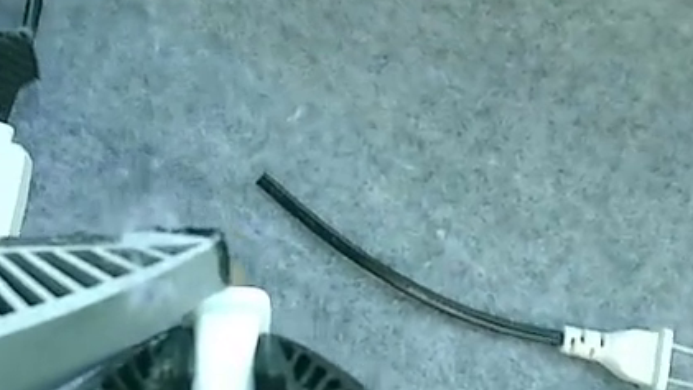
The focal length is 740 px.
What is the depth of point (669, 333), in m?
0.27
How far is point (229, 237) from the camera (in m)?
0.27
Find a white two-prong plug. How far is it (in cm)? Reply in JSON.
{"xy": [637, 354], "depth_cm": 26.6}
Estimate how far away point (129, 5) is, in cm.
28.6
